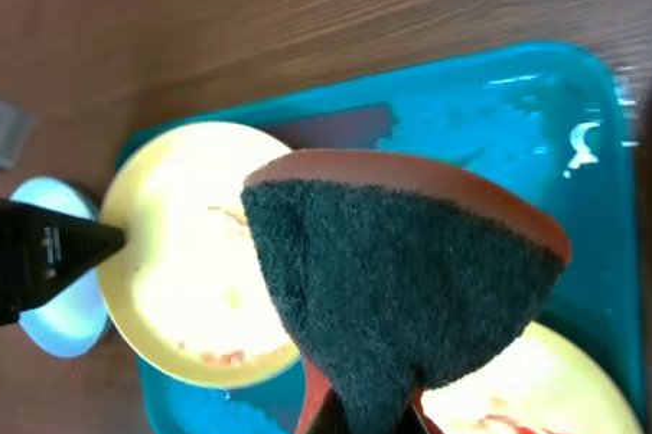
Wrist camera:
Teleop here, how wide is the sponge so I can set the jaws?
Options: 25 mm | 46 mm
46 mm
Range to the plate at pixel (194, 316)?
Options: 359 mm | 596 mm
359 mm
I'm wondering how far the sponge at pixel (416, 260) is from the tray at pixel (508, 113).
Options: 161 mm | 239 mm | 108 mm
239 mm
